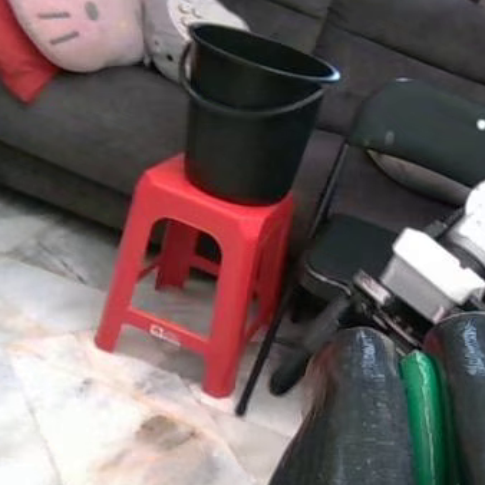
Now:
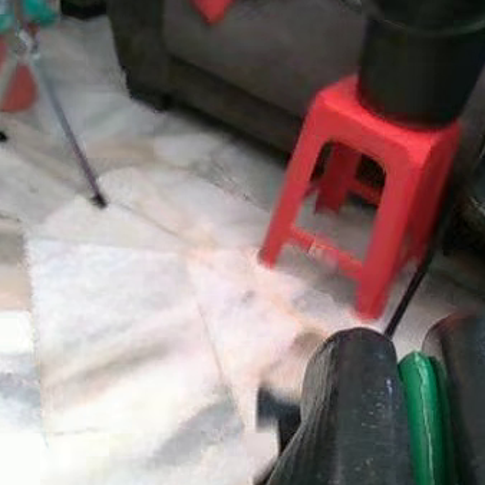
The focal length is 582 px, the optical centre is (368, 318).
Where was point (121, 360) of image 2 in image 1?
out of view
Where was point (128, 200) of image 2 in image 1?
out of view
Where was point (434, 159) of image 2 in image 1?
[269, 232]
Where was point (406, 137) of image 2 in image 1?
[239, 211]
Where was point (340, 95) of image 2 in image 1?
[168, 174]
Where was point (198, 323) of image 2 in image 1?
[27, 421]
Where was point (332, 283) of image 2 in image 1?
[177, 362]
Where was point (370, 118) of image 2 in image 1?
[202, 194]
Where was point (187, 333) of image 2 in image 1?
[13, 434]
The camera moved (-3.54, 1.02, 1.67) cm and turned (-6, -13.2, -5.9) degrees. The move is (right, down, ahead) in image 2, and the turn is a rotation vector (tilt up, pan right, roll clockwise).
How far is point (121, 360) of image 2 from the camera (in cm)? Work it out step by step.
Match in image 1: out of view, so can't triangulate
Depth by eye: about 107.9 cm
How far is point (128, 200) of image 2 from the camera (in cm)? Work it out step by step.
Match in image 1: out of view, so can't triangulate
Depth by eye: about 140.2 cm
